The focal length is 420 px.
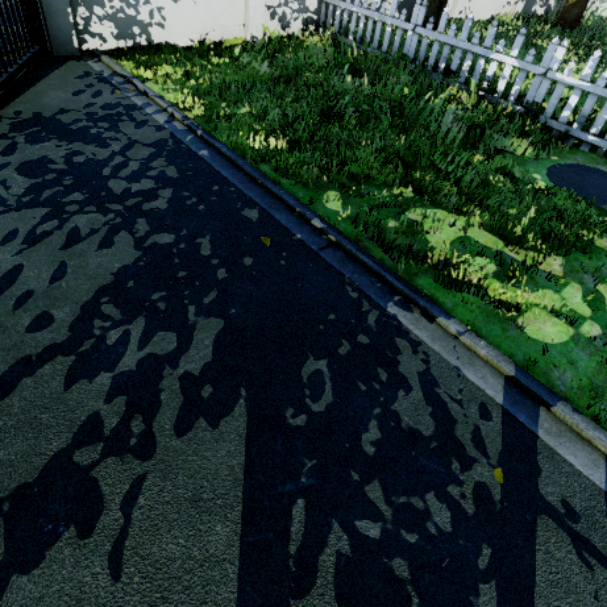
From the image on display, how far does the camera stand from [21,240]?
304cm

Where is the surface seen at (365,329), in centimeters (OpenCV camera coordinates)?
(42, 16, 284)

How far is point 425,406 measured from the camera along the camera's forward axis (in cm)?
247

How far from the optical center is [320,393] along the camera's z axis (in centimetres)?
245

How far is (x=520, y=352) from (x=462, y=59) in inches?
250

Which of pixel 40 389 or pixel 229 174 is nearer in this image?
pixel 40 389

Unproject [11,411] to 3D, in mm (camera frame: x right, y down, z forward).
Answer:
(-1418, 509, 2174)

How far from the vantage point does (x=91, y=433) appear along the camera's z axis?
2142mm

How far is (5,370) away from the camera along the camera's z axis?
2.32 metres

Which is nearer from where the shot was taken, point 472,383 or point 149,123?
point 472,383

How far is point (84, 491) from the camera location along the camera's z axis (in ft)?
6.45

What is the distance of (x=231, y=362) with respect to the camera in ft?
8.27

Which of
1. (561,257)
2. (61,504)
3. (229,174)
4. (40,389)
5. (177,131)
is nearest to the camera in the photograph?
(61,504)

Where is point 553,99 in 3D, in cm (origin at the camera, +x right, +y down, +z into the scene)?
(357, -291, 559)

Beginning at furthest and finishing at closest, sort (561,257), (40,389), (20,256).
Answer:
(561,257) > (20,256) > (40,389)

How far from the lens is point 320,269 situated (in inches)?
127

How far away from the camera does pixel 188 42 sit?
6953mm

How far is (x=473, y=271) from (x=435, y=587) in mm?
2104

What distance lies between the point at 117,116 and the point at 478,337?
4462mm

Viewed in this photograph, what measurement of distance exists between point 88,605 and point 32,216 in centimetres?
267

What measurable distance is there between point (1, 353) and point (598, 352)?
3715 millimetres

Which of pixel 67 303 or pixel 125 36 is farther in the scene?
pixel 125 36

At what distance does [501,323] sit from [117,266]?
2745 millimetres
